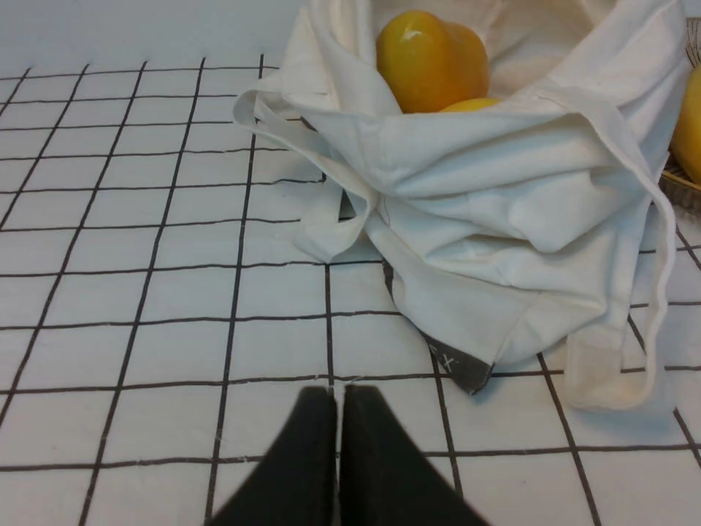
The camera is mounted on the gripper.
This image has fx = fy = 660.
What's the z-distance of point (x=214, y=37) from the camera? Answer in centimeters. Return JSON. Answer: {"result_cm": 51.9}
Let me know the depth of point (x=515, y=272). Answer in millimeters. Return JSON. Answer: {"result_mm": 315}
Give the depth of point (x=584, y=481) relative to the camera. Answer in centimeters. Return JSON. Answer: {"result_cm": 25.2}
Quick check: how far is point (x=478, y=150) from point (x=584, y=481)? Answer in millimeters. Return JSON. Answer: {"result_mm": 141}
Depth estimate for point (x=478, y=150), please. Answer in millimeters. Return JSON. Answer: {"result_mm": 293}
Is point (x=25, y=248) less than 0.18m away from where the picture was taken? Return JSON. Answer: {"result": false}
